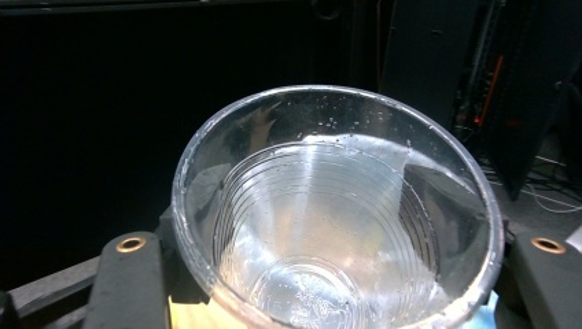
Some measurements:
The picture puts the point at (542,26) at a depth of 1.33 meters.
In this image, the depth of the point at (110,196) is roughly 1.12 meters.
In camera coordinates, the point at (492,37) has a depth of 1.60 meters.
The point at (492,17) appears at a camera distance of 1.54 meters.
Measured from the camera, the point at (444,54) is 1.35 meters away.
